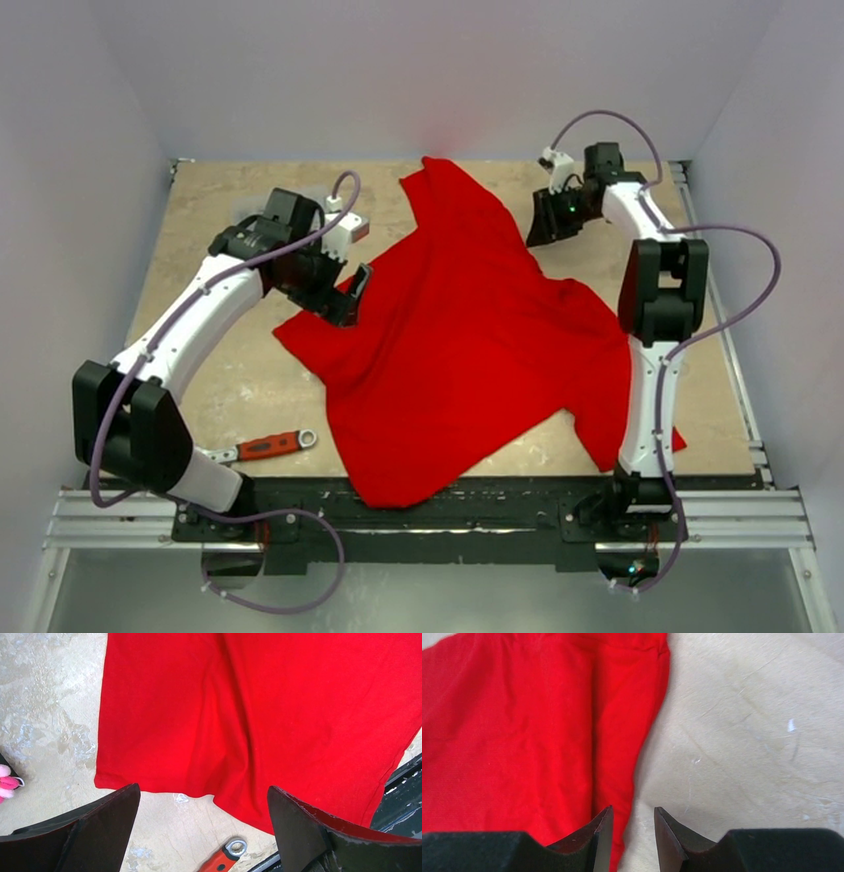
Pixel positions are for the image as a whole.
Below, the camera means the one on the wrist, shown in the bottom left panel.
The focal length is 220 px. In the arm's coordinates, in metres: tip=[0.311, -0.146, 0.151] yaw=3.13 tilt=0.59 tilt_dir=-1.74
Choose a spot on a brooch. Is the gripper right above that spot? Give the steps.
Brooch: pixel (6, 781)
Going straight down, the gripper lands at: (196, 745)
Error right in the picture ≈ -0.220 m
Error up in the picture ≈ -0.036 m
Picture right, in the arm's axes = (cos(yaw), sin(yaw)) = (cos(3.13), sin(3.13)) = (-1.000, 0.012)
Picture up, in the arm's axes = (-sin(yaw), cos(yaw)) = (-0.012, -1.000)
Move = error right × picture right + error up × picture up = -0.220 × (-1.000, 0.012) + (-0.036) × (-0.012, -1.000) = (0.220, 0.033) m
New position = tip + move = (0.311, -0.146) + (0.220, 0.033) = (0.531, -0.113) m
Length of the move = √(0.220² + 0.033²) = 0.222 m
Lined up (within 0.02 m)? 0.222 ≥ 0.02, so no
